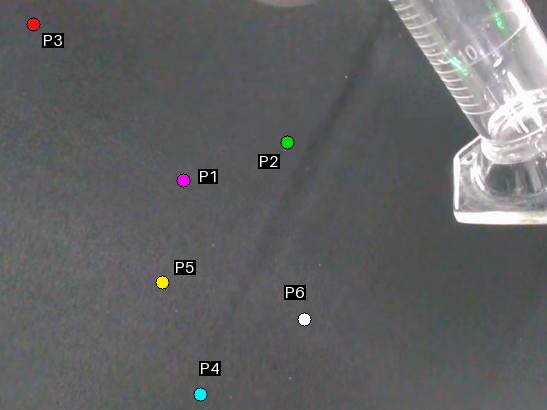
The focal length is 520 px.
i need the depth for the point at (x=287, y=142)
It's about 30.6 cm away.
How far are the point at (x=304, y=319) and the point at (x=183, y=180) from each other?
11.9 cm
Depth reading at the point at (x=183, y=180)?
It's about 28.8 cm away.
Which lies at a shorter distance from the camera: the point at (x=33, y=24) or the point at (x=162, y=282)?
The point at (x=33, y=24) is closer.
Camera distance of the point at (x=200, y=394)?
About 31.6 cm.
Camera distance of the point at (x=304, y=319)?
That's 33.3 cm.
